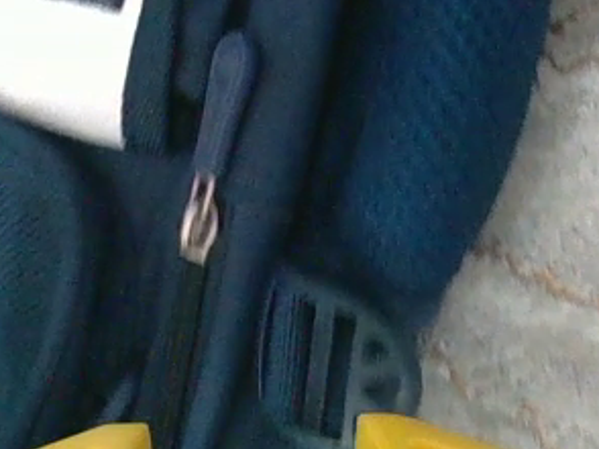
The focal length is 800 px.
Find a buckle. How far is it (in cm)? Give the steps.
Location: (339, 364)
Endpoints: (308, 447), (360, 300)
Span in the image = √((360 - 308)² + (447 - 300)²) = 156 px
Physical span ≈ 3.1 cm
Distance from the camera = focal length · physical span / span in the image = 800 · 3.1 / 156 = 15.9 cm
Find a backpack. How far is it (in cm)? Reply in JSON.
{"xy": [72, 21], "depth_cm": 18.0}
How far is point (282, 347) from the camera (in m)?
0.16
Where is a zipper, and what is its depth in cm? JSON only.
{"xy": [231, 82], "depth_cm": 16.0}
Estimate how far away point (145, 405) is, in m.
0.18
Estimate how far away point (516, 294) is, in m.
0.17
